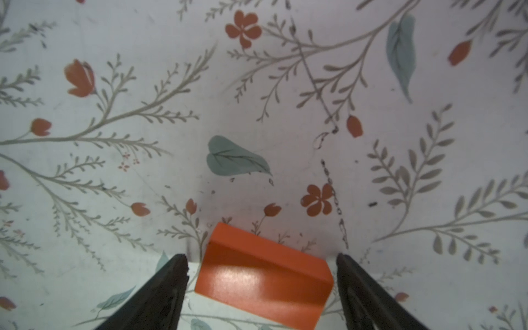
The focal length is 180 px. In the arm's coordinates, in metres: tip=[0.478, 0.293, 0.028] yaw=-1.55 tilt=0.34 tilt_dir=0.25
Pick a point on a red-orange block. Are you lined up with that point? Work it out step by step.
Red-orange block: pixel (264, 282)
Where the gripper would land: (260, 265)
Gap right in the picture ≈ 0.002 m
Gap up in the picture ≈ 0.000 m
Picture right, in the arm's axes = (cos(yaw), sin(yaw)) = (cos(-1.55), sin(-1.55)) = (0.021, -1.000)
Picture up, in the arm's axes = (-sin(yaw), cos(yaw)) = (1.000, 0.021)
Move = gap right × picture right + gap up × picture up = 0.002 × (0.021, -1.000) + 0.000 × (1.000, 0.021) = (0.000, -0.002) m
Goal = tip + move = (0.478, 0.293) + (0.000, -0.002) = (0.478, 0.291) m
Distance to move = √(0.000² + (-0.002)²) = 0.002 m
Lined up (within 0.02 m)? 0.002 < 0.02, so yes
